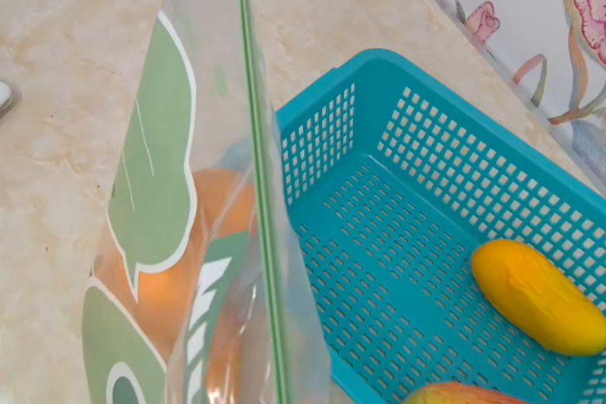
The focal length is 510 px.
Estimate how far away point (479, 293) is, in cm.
47.3
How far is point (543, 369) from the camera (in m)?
0.441
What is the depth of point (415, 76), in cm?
47.9
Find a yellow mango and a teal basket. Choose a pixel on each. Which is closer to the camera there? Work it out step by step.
Yellow mango: pixel (527, 290), depth ≈ 42.6 cm
Teal basket: pixel (411, 179), depth ≈ 52.5 cm
Compare the depths: 42.6 < 52.5
Closer: yellow mango
